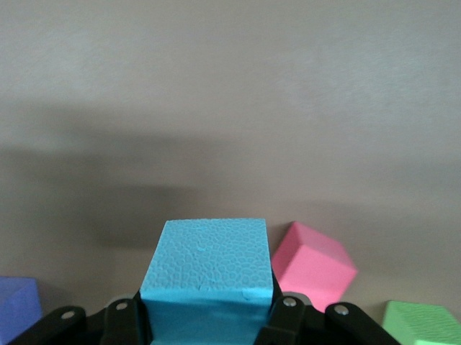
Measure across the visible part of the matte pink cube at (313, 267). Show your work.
Actual size ~ 7.8 cm
Edges: (278, 249), (348, 286)
Size in the image = sqrt((348 - 278)**2 + (286 - 249)**2) = 79 px
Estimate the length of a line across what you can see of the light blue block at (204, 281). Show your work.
Actual size ~ 5.6 cm
Edges: (143, 281), (272, 281)
Size in the image = 272 - 143 = 129 px
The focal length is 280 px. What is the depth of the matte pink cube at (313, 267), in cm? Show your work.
Distance = focal length * actual size / size in the image = 280 * 7.8 / 79 = 27.6 cm
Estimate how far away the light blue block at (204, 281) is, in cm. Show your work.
Distance = focal length * actual size / size in the image = 280 * 5.6 / 129 = 12.2 cm
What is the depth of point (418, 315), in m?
0.302
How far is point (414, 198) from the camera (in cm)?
29.8
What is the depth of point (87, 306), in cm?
36.4
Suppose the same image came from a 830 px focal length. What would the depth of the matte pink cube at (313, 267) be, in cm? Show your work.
Distance = focal length * actual size / size in the image = 830 * 7.8 / 79 = 81.9 cm
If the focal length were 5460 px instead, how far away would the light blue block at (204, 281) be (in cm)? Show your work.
Distance = focal length * actual size / size in the image = 5460 * 5.6 / 129 = 237.0 cm
